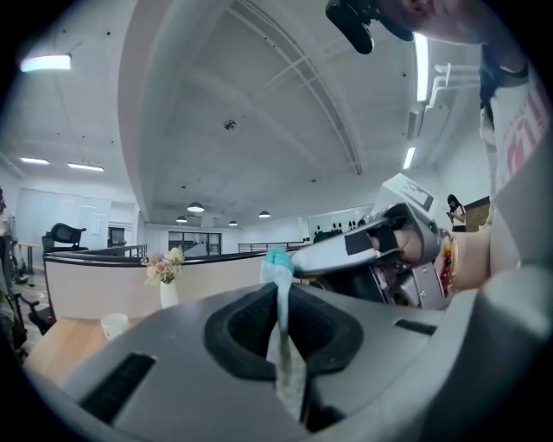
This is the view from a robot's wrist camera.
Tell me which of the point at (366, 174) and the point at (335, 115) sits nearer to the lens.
The point at (335, 115)
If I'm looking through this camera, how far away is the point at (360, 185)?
4.16m
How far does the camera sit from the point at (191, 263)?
0.57m
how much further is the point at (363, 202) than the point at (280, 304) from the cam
4.07m
